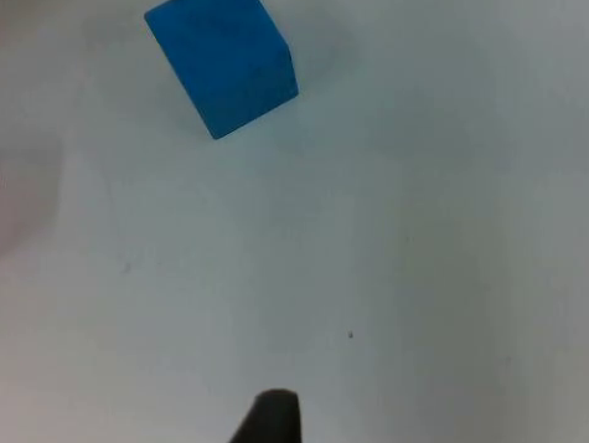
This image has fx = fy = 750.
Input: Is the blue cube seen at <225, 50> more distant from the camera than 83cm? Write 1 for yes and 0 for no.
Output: 0
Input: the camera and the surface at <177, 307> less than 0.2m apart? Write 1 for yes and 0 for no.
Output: 0
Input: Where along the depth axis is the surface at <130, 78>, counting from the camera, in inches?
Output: 15.8in
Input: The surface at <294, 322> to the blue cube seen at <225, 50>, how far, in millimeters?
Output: 130mm
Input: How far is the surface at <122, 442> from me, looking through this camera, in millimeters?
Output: 350mm
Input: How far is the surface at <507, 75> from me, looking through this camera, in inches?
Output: 15.1in
